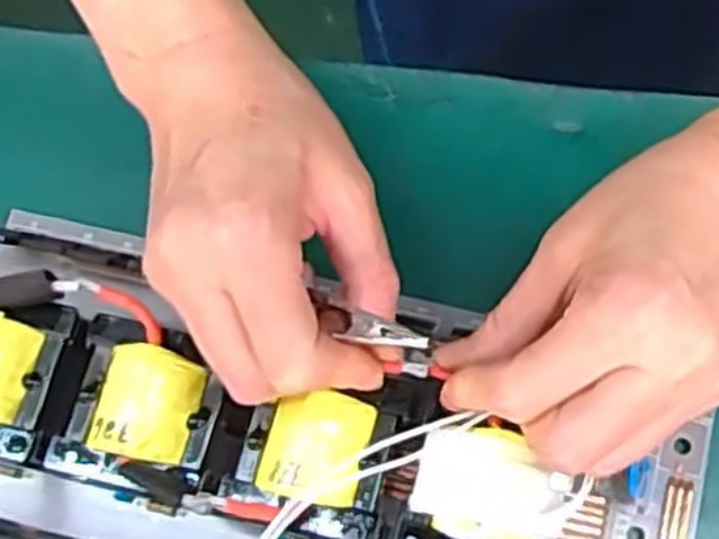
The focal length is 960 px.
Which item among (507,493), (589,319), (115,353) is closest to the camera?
(589,319)

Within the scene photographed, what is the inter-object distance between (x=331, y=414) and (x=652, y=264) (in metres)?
0.12

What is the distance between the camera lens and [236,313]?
0.29 m

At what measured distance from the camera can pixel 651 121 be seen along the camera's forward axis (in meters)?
0.39

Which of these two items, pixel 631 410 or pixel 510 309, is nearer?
pixel 631 410

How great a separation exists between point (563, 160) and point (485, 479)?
0.16 m

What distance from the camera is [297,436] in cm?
31.6

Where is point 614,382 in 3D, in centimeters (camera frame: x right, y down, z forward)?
(7.3, 3.2, 26.5)

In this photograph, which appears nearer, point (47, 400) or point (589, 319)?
point (589, 319)

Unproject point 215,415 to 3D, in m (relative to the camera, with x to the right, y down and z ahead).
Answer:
(-0.049, 0.051, 0.332)

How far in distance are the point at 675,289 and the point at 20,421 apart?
0.22m

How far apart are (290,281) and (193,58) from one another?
8.3 centimetres

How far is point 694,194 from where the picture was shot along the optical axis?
0.915 ft

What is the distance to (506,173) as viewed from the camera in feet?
1.31

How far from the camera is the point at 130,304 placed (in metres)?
0.33

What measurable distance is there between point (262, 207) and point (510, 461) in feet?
0.37

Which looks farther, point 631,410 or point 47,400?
point 47,400

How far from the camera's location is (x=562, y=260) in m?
0.30

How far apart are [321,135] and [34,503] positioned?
180 mm

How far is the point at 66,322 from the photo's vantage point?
1.129ft

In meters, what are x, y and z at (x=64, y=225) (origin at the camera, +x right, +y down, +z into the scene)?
(-0.118, -0.017, 0.399)

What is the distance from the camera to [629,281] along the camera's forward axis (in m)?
0.26

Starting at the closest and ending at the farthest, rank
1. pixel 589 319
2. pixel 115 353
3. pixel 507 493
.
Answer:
1. pixel 589 319
2. pixel 507 493
3. pixel 115 353
